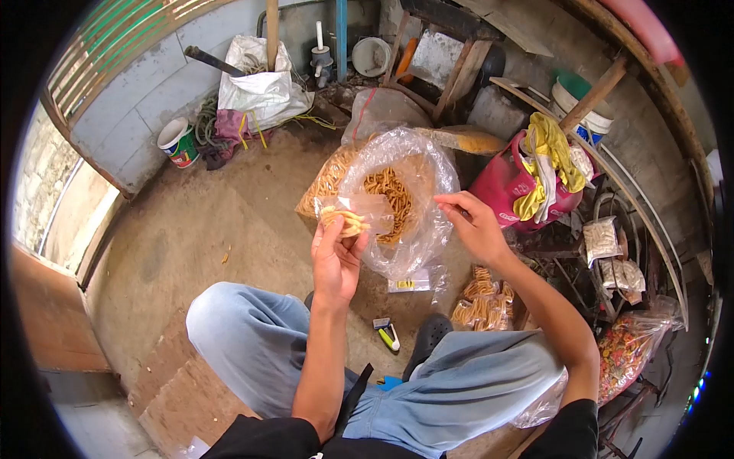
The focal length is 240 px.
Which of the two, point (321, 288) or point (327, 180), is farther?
point (327, 180)

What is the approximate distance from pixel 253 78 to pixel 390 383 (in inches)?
45.19

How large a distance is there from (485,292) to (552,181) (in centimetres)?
44.2

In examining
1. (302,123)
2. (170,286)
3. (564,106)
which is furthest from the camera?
(302,123)

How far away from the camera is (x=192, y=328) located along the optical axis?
8.91 inches

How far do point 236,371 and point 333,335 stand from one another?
155 mm

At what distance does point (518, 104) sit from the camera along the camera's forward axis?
2.551ft

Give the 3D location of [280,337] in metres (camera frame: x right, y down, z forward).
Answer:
(-0.131, 0.145, 0.303)

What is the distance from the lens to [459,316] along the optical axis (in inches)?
29.15

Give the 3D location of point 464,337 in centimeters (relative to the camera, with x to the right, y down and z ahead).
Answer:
(24.6, 25.7, 53.7)

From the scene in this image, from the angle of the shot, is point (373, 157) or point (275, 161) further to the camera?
point (275, 161)

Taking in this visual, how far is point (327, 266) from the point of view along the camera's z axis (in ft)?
1.038

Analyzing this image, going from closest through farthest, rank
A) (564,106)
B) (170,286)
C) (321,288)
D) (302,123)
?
(321,288) < (564,106) < (170,286) < (302,123)

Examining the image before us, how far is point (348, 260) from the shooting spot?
0.363 meters

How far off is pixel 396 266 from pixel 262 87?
804 mm

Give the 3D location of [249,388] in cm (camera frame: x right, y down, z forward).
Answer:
(-17.0, 21.1, 24.7)

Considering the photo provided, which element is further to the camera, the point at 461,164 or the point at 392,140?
the point at 461,164

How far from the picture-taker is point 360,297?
738 mm

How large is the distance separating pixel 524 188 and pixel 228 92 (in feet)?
3.710

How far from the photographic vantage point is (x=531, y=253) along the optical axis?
841mm

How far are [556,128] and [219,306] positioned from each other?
84.8cm

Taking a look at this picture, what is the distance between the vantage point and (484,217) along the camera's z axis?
1.002ft

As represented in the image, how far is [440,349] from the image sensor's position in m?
0.590
